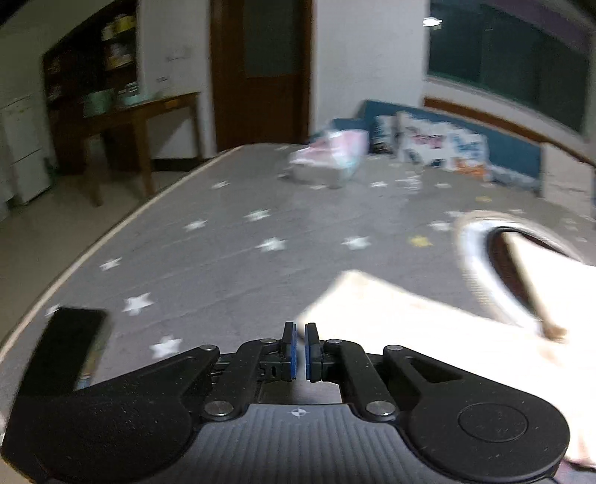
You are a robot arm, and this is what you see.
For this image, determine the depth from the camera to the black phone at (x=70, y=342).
162 mm
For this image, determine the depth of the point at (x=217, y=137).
2198 mm
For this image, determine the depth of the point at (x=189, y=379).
71 mm
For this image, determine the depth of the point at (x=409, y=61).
1463 mm
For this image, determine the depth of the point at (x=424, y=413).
53 mm
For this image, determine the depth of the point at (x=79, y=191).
2271 mm
